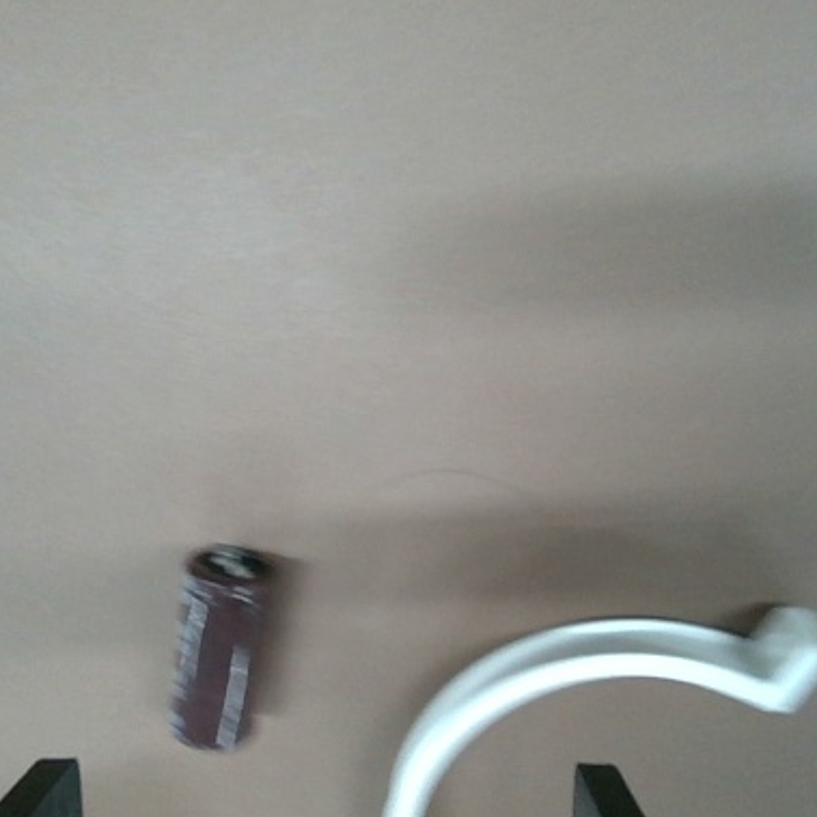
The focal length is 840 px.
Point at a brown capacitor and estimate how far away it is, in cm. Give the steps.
Position in the image: (227, 589)
Edge pixels: (202, 746), (234, 546)
Span in pixels = sqrt((234 - 202)^2 + (746 - 546)^2) = 203 px
Real span: about 6.6 cm
Depth = focal length * real span / span in pixels = 840 * 6.6 / 203 = 27.3 cm
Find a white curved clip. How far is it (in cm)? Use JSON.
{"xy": [772, 667], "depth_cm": 25.1}
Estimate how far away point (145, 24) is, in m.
0.240
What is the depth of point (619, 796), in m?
0.134
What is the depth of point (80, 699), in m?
0.306
